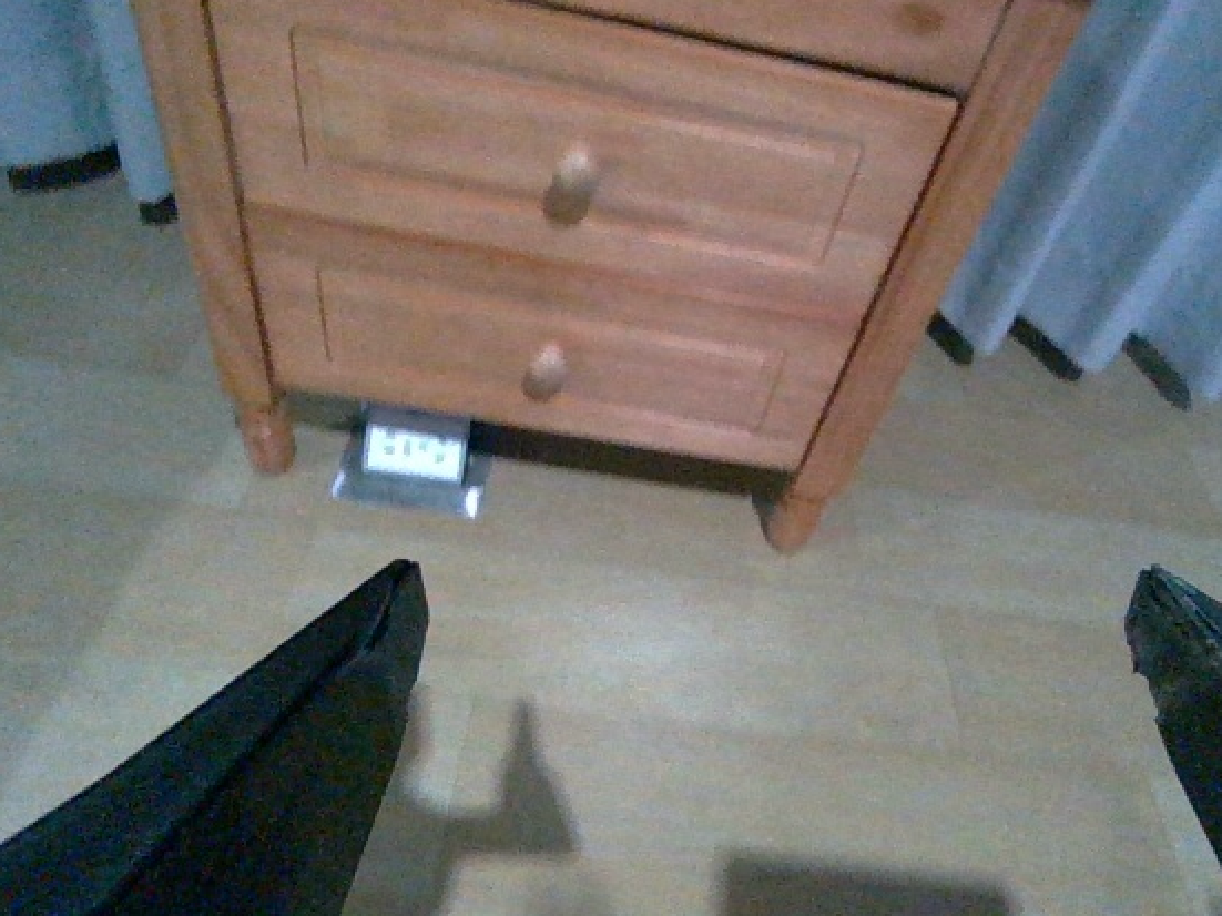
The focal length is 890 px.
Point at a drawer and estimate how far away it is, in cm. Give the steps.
Position in the image: (409, 107)
Endpoints: (222, 69), (911, 209)
Size in the image = √((911 - 222)² + (209 - 69)²) = 703 px
Actual size ≈ 36.0 cm
Distance = focal length · actual size / size in the image = 890 · 36.0 / 703 = 45.6 cm
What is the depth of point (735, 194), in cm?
47.3
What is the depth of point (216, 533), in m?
0.641
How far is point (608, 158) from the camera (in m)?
0.459
